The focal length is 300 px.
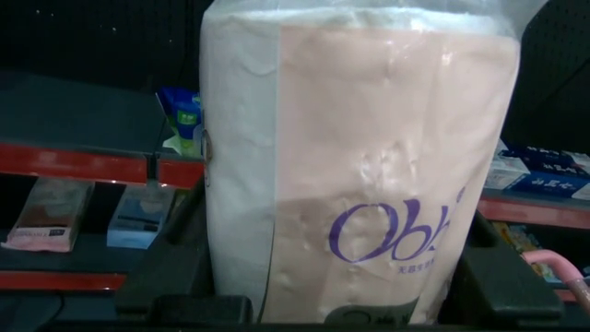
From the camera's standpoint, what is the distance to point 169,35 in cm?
58.2

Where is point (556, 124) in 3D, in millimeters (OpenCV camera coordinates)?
(768, -133, 872)

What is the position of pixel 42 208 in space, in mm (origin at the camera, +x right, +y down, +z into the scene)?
(-578, 91, 694)

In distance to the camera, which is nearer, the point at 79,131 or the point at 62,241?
the point at 79,131

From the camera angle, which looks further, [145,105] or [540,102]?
[540,102]

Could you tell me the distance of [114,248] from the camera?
71.2 centimetres

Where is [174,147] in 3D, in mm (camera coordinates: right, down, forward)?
(-164, -31, 417)

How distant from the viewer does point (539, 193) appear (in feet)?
1.954

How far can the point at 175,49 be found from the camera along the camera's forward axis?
58.2 centimetres

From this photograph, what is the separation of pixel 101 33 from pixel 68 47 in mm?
68

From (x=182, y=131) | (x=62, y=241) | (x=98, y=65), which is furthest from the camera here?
(x=62, y=241)

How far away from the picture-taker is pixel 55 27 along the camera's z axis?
54.3 cm

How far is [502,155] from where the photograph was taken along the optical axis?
56.3 centimetres

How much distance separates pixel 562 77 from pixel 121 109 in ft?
3.275

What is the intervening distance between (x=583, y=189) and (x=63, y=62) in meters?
1.003

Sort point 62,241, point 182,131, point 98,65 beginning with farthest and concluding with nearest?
point 62,241 > point 98,65 > point 182,131

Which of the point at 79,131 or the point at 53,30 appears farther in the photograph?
the point at 53,30

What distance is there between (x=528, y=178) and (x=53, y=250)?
39.24 inches

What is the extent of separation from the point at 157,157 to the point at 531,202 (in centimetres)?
66.8

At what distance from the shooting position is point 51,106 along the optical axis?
1.387 feet

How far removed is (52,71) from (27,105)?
9.0 centimetres

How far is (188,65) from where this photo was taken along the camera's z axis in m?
0.564

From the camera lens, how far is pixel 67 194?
28.60 inches
